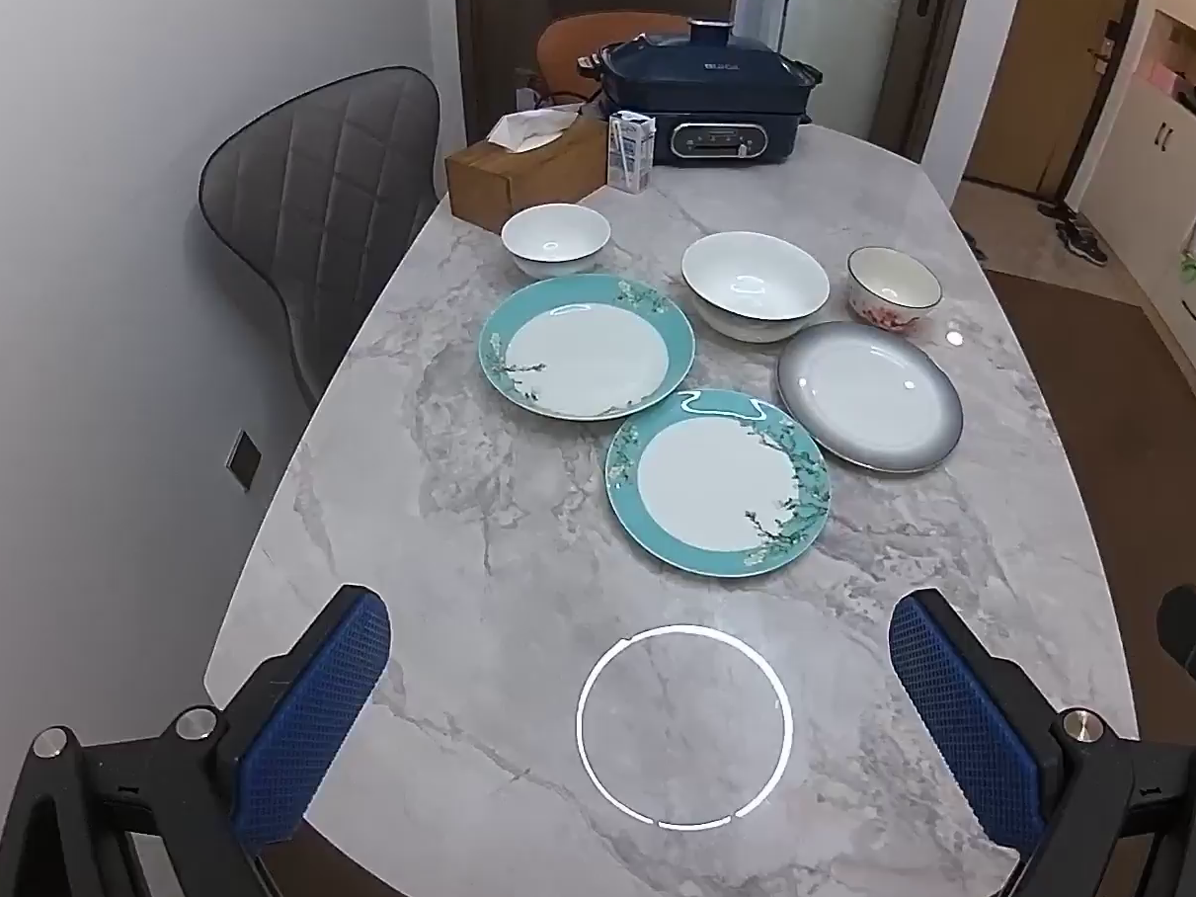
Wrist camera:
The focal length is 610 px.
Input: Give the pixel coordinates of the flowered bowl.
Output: 892,289
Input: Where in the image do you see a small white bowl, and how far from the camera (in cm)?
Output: 556,240, 70 centimeters
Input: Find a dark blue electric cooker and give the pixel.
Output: 707,95
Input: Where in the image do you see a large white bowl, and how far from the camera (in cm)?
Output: 754,285, 71 centimeters
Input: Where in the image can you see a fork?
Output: This photo doesn't show any fork.
